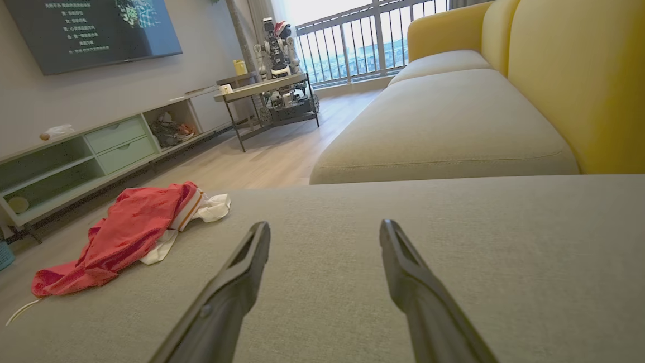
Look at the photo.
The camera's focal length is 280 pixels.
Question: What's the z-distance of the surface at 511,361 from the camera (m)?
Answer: 0.16 m

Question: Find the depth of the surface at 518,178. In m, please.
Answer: 0.35 m

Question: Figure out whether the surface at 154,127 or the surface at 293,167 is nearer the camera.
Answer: the surface at 293,167

